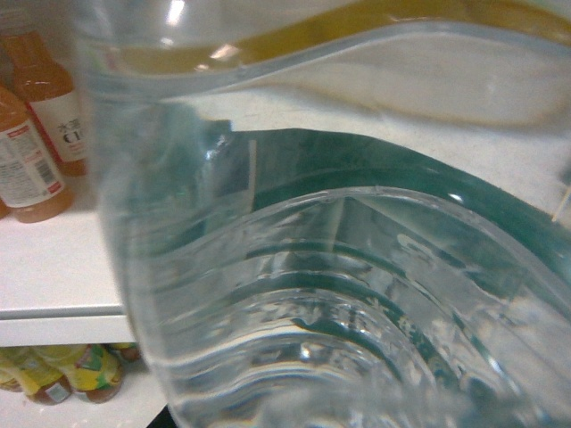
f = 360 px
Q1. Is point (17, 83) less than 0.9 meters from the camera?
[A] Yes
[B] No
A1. [A]

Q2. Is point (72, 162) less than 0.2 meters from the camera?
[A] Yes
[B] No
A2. [B]

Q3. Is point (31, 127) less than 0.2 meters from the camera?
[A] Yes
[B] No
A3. [B]

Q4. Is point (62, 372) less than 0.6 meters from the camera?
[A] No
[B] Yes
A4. [B]

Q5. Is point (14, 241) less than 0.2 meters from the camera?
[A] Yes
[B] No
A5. [B]

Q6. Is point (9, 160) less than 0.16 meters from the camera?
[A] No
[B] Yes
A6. [A]

